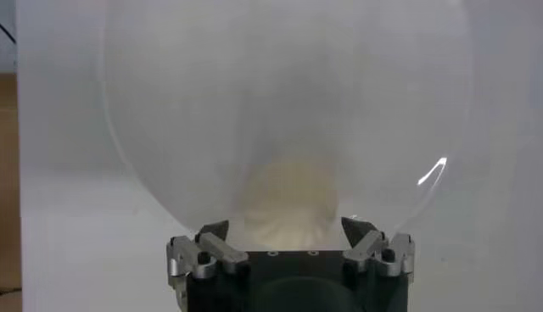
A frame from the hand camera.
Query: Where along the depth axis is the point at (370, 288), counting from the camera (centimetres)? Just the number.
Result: 13.7
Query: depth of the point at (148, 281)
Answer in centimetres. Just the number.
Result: 23.3
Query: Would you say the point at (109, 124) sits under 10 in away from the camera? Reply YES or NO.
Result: YES
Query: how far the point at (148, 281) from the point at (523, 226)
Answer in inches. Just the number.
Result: 16.2
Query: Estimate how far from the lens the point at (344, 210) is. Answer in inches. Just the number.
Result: 10.5
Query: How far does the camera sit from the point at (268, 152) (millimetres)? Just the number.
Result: 241
